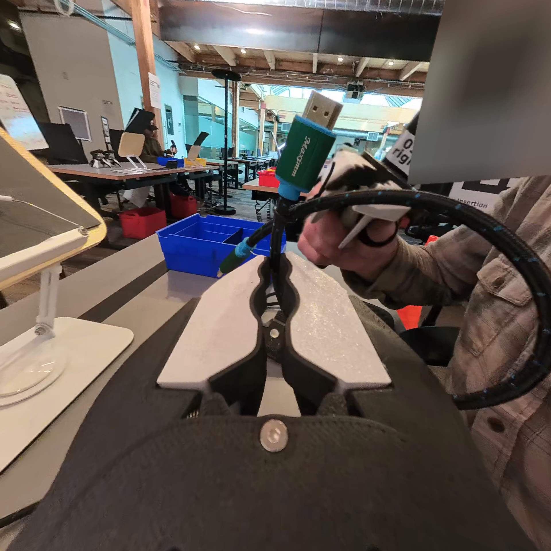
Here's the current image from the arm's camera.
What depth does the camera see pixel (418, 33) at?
3.059 metres

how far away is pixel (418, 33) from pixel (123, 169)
4.095 metres

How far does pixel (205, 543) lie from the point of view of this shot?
0.037 metres

